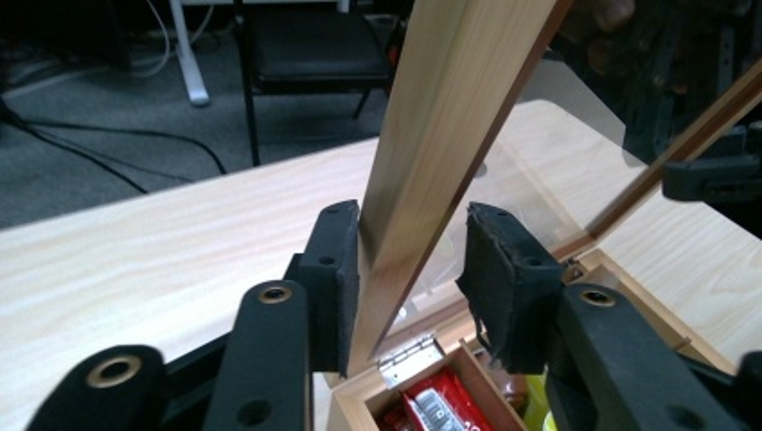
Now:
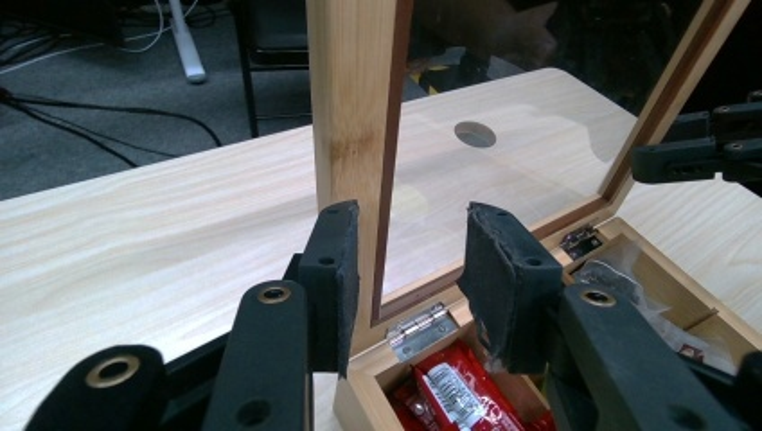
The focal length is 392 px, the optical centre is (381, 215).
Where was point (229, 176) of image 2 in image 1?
[231, 205]
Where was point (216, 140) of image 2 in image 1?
[218, 163]
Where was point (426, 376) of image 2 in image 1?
[414, 401]
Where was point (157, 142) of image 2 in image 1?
[159, 164]
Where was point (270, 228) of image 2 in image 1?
[269, 256]
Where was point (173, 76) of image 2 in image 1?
[177, 99]
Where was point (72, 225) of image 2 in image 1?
[82, 252]
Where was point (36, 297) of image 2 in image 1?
[46, 321]
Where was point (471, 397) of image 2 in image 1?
[456, 422]
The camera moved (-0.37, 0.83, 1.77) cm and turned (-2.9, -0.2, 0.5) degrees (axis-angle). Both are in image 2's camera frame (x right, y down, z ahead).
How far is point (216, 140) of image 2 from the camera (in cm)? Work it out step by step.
Match in image 1: (218, 163)
Lens distortion: small
Without the rotation = (218, 163) rotated by (2.9, 0.2, -0.5) degrees = (218, 144)
Shift in y = 144 - 140 = 4 px, too small to triangulate
Estimated depth ~ 129.5 cm
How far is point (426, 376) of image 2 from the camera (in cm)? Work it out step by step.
Match in image 1: (414, 401)
Lens distortion: small
Without the rotation = (414, 401) rotated by (2.9, 0.2, -0.5) degrees = (416, 377)
Shift in x = 416 - 426 = -10 px
Pixels from centre = 416 - 381 = 35 px
Depth = (focal length * move right - pixels from centre * move ahead) / shift = (392 * (-0.37) - 35 * 1.77) / (-10) = (-145.04 - 61.95) / (-10) = -206.99 / (-10) = 20.7 cm
